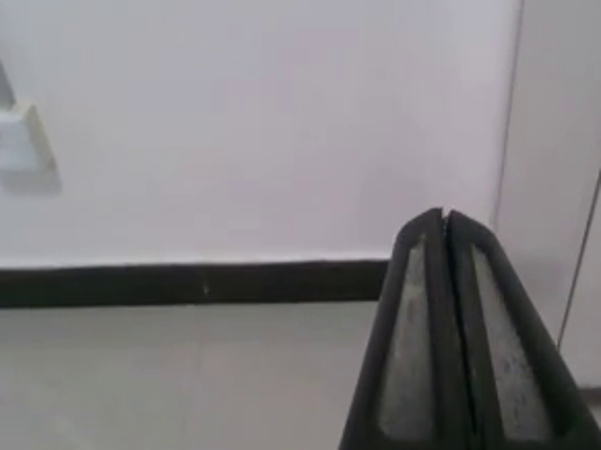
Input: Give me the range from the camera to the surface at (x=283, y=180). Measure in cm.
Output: 90.4 centimeters
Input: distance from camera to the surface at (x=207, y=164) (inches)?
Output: 35.2 inches
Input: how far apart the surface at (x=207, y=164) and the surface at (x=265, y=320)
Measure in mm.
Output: 251 millimeters
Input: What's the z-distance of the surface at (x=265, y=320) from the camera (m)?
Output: 0.995 meters
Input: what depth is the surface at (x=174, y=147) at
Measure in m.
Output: 0.882 meters
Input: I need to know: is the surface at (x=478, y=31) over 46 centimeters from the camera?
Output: yes
